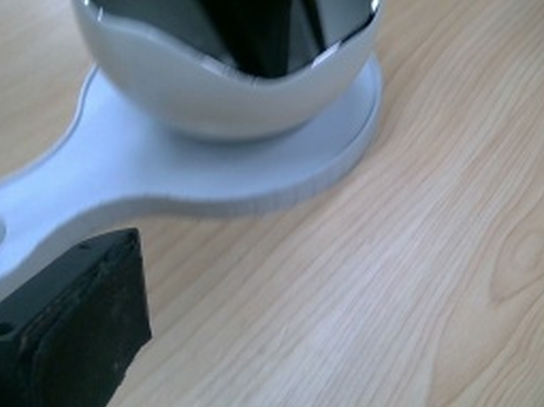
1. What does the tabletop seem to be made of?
Wood or wood-look laminate
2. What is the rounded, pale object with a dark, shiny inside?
It is a bowl.
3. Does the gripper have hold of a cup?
No, there is no cup in the gripper.
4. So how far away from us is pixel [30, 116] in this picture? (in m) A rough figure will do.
0.28 metres
